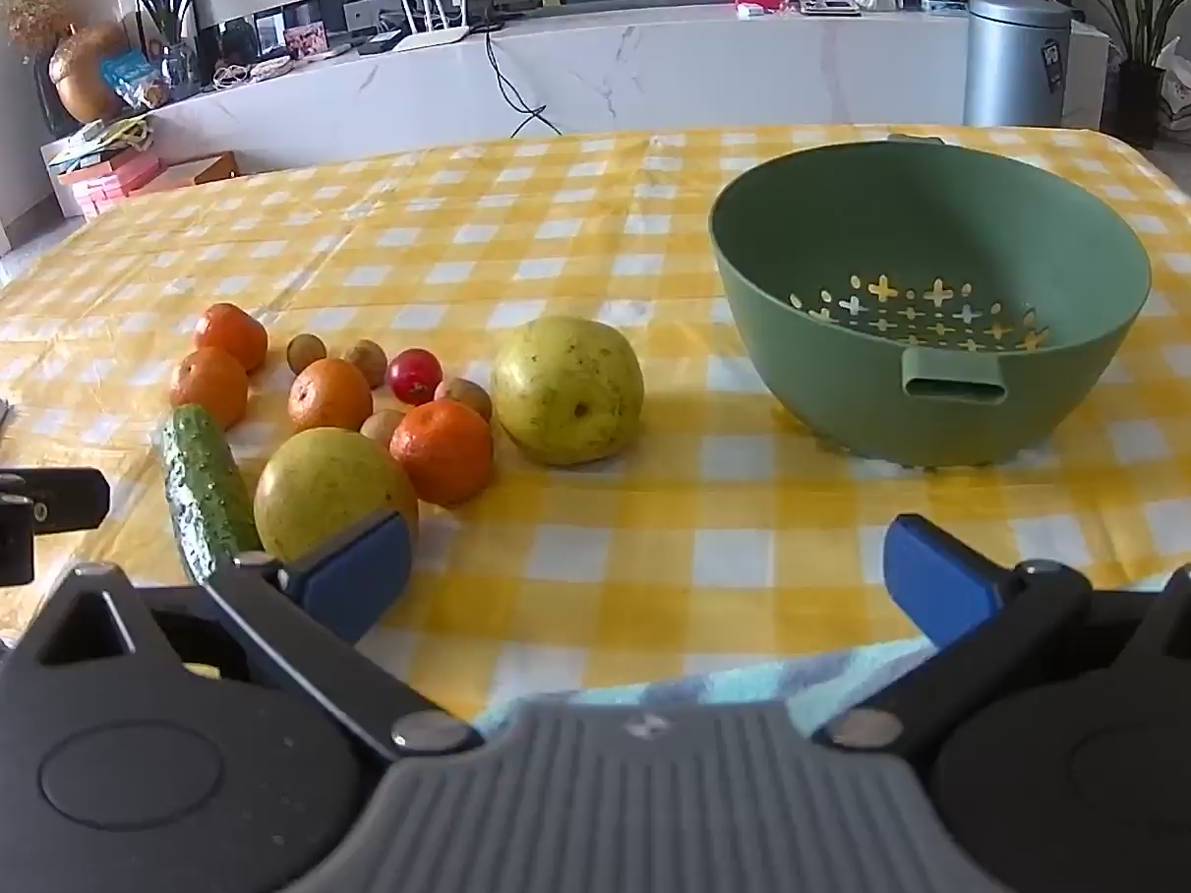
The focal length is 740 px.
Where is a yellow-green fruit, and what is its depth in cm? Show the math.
Position in the image: (565, 379)
Endpoints: (491, 390), (643, 390)
Apparent size = 643 - 491 = 152 px
Actual size ~ 6.2 cm
Depth = focal length * actual size / apparent size = 740 * 6.2 / 152 = 30.2 cm
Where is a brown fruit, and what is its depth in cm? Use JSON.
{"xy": [455, 387], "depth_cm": 32.8}
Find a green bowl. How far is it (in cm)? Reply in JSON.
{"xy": [931, 304], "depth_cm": 38.8}
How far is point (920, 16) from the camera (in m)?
1.657
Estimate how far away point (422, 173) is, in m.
0.643
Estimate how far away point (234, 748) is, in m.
0.048
